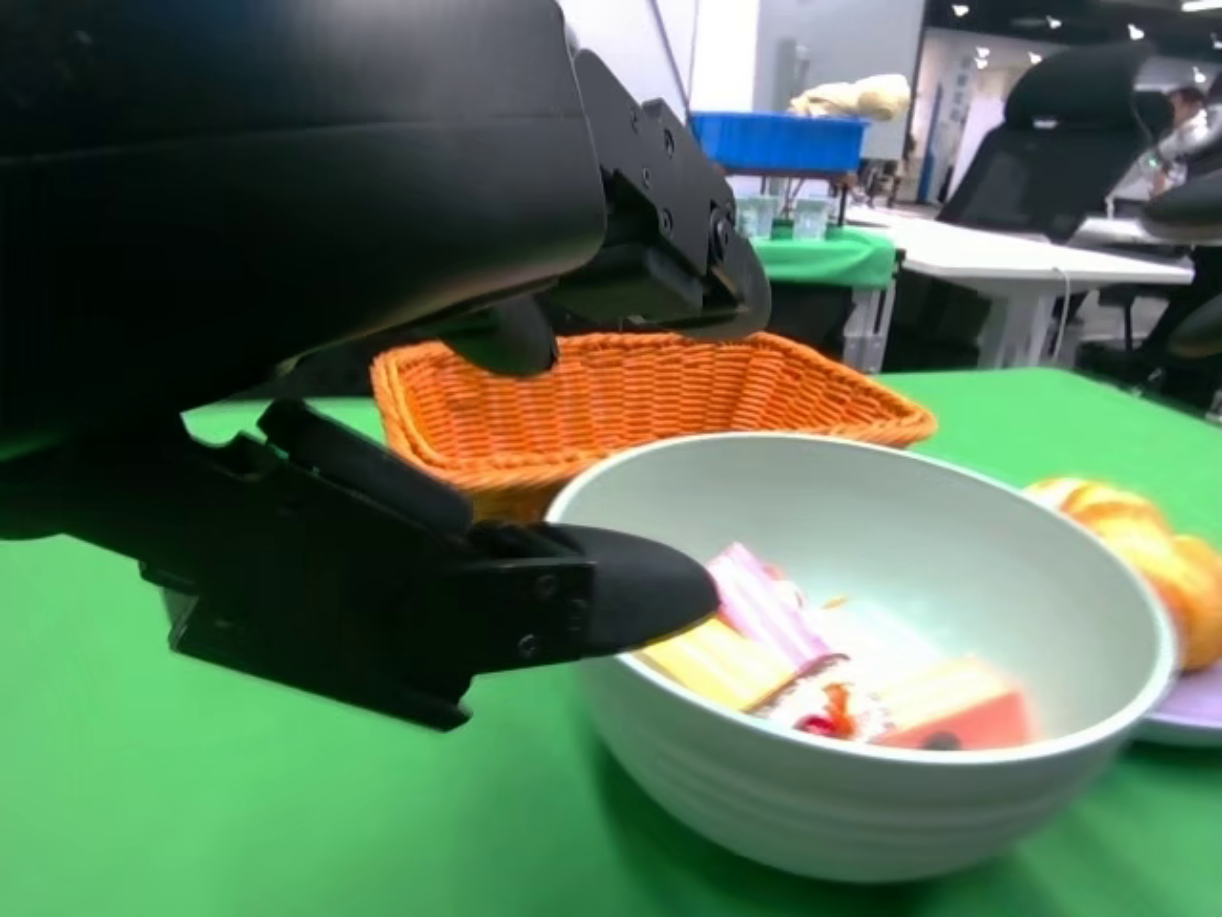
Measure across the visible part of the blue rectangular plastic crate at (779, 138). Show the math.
True size: about 8.3 cm
Opposite edges: (777, 174), (779, 113)
Size in the image = sqrt((779 - 777)^2 + (174 - 113)^2) = 61 px
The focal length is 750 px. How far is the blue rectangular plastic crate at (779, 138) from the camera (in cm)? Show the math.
Distance from the camera = focal length * true size / size in the image = 750 * 8.3 / 61 = 102.0 cm
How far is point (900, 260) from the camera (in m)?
1.11
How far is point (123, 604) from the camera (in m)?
0.36
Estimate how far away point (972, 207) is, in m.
1.97
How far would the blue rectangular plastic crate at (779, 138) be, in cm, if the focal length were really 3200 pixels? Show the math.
Distance from the camera = focal length * true size / size in the image = 3200 * 8.3 / 61 = 435.4 cm
